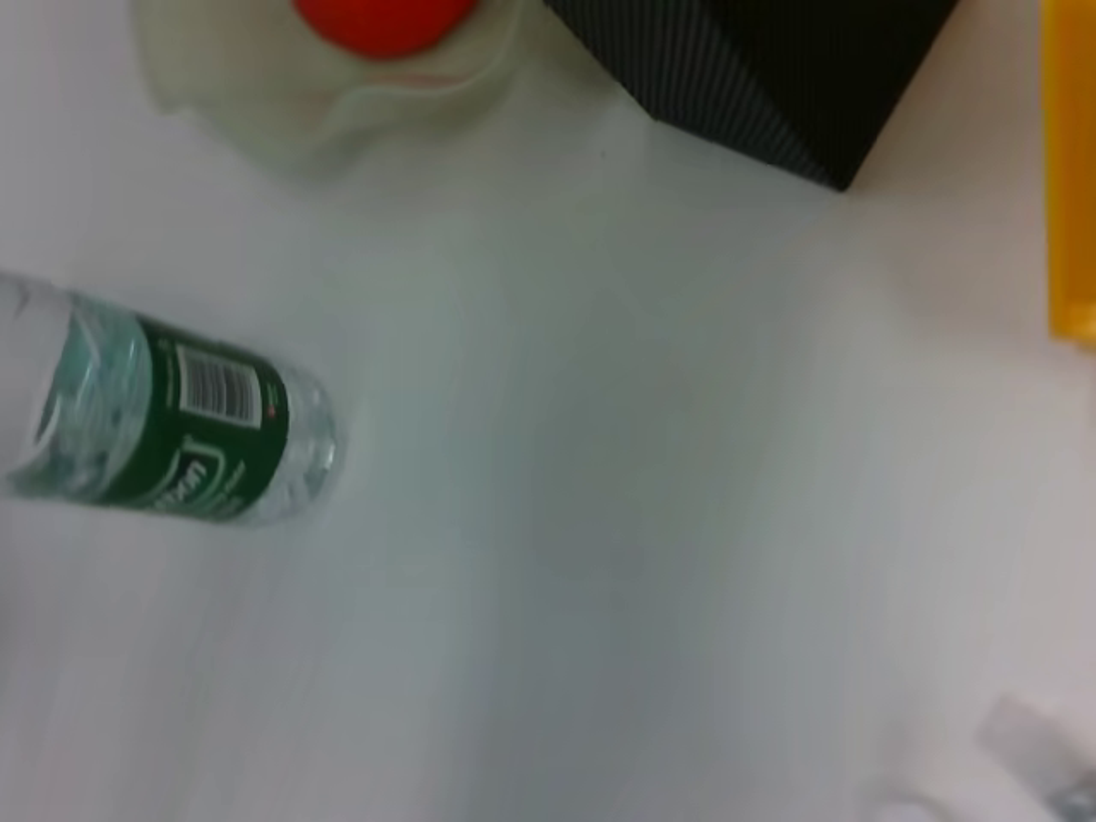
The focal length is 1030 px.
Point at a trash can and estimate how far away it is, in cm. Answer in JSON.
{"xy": [1069, 173], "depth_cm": 17.0}
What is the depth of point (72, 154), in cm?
47.5
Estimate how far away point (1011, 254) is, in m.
0.26
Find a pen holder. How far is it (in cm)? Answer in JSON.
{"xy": [771, 77], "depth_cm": 23.3}
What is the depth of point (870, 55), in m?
0.26
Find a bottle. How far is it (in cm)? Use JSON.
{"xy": [180, 428], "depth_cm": 30.0}
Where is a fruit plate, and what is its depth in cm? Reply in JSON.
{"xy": [327, 103], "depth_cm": 37.8}
